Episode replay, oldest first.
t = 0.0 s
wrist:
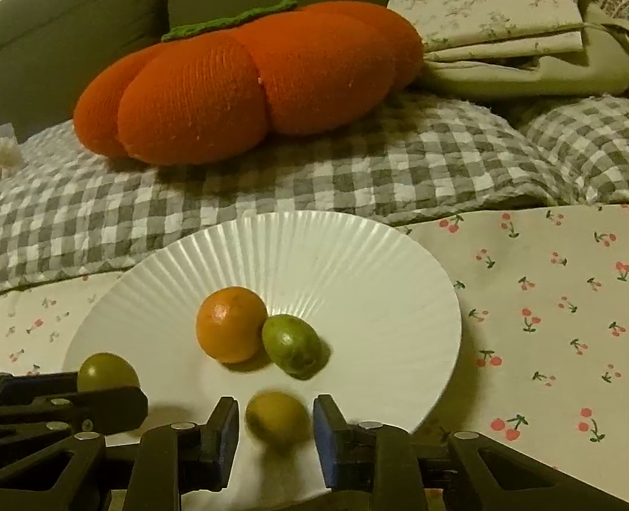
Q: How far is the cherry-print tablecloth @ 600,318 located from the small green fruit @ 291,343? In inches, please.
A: 7.2 inches
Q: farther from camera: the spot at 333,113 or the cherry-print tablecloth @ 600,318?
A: the spot at 333,113
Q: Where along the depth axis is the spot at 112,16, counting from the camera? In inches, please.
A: 29.1 inches
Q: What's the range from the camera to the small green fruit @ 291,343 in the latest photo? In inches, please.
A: 8.5 inches
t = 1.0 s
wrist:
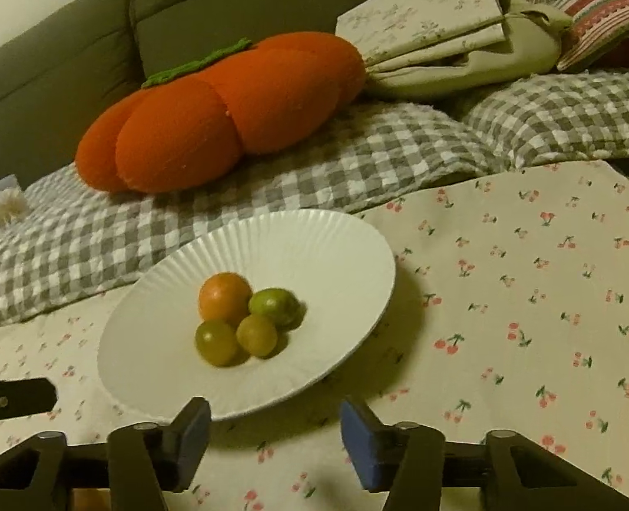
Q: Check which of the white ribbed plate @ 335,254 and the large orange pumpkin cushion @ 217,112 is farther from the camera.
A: the large orange pumpkin cushion
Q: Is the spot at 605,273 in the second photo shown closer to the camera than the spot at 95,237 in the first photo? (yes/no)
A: yes
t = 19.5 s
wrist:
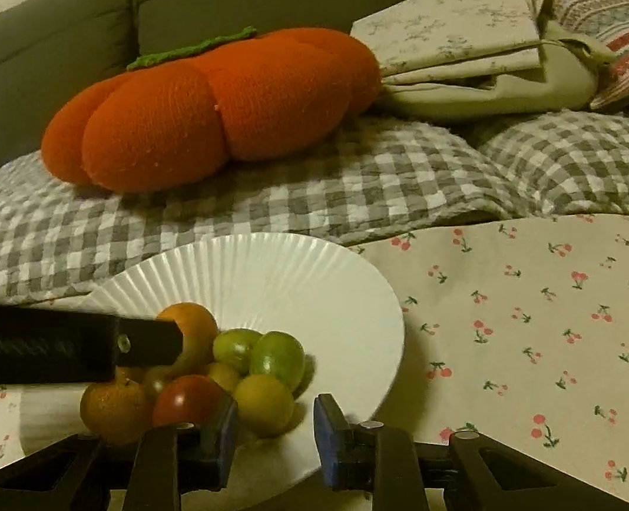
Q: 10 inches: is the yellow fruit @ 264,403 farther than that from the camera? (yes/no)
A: no
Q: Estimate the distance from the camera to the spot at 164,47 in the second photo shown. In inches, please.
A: 32.7 inches
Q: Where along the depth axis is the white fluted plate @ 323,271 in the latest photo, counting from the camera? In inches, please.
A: 10.3 inches
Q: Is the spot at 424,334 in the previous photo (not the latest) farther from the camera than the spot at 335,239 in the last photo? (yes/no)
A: no
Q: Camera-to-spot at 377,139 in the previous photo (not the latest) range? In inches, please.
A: 17.0 inches
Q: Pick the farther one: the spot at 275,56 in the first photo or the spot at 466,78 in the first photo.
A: the spot at 466,78 in the first photo
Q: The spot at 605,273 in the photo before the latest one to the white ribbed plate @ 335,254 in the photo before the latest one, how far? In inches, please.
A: 7.6 inches
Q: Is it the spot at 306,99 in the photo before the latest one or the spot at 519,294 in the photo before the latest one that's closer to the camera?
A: the spot at 519,294 in the photo before the latest one
